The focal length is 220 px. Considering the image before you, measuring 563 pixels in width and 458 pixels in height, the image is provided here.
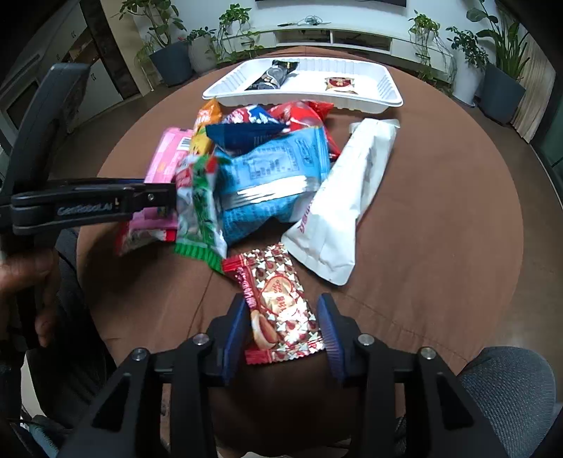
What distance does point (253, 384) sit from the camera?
11.1 centimetres

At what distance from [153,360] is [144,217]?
0.415 ft

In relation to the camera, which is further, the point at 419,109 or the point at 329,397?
the point at 419,109

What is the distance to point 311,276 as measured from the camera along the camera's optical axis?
13.4 centimetres

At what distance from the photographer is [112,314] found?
0.465ft

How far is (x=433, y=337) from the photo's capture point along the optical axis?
106 mm

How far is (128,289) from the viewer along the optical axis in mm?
151

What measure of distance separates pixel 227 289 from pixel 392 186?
15.3cm

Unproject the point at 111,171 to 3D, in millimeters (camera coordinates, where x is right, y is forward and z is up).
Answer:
(-274, 249, 114)

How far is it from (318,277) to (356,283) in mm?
25

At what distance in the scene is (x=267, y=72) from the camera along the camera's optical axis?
24.4cm

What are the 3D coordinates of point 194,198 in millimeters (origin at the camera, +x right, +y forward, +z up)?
(-53, 119, 26)

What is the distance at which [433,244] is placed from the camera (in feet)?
0.441

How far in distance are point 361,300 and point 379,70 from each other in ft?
1.243

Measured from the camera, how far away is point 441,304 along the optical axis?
0.114 m

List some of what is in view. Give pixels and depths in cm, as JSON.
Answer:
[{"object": "long white packet", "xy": [345, 197], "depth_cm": 11.1}, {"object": "blue packet", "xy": [274, 180], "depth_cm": 12.2}]

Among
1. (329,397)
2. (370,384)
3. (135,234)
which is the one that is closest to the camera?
(370,384)

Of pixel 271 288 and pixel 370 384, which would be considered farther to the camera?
pixel 271 288
